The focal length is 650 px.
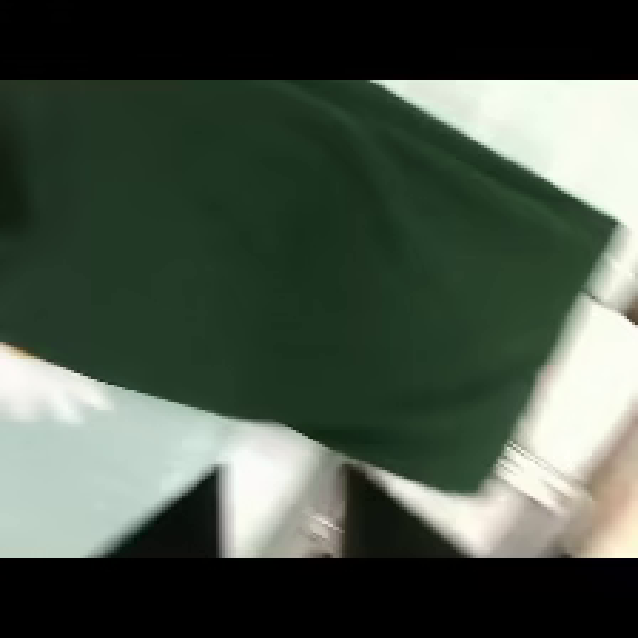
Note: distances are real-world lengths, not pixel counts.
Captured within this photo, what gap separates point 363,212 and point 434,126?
0.059 meters

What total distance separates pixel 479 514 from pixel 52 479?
0.303 m

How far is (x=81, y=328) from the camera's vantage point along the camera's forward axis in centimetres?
38.3

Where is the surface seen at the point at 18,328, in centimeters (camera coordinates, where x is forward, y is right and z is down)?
(37.7, -14.9, -1.5)

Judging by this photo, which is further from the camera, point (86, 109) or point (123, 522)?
point (123, 522)

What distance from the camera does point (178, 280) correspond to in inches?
14.76

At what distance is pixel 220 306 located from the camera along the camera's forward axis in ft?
1.255

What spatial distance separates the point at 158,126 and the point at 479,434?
277mm

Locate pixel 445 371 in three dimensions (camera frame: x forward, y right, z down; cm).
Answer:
(40.4, 10.4, 1.1)

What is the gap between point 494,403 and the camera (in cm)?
42.5

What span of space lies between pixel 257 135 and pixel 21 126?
0.122m

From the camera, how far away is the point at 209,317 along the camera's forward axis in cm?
38.4

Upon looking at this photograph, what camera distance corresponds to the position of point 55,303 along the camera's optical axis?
374 millimetres

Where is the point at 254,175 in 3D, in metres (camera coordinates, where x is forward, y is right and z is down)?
(0.357, -0.012, -0.098)

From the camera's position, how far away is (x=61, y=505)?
0.456m

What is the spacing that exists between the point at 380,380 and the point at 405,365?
18 mm

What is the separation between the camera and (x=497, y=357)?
40.7 cm

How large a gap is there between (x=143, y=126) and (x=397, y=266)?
0.160 m

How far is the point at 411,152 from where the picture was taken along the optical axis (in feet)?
1.178
